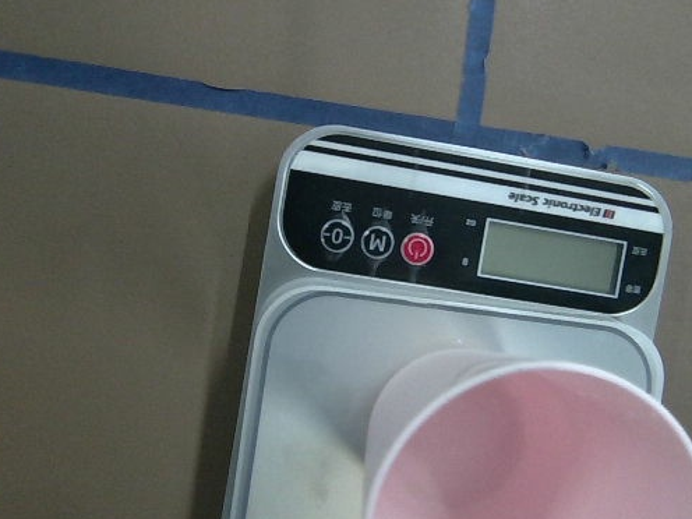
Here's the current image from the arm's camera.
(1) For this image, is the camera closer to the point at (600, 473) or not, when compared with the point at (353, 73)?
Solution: Yes
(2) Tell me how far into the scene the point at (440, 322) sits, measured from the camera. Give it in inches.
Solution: Depth: 8.8 in.
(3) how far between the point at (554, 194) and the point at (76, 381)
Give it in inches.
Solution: Roughly 7.4 in.
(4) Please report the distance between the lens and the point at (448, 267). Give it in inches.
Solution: Roughly 9.2 in.
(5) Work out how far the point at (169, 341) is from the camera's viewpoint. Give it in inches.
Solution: Maybe 9.6 in.
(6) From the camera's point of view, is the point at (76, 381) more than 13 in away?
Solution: No
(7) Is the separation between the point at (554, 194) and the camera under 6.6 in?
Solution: No
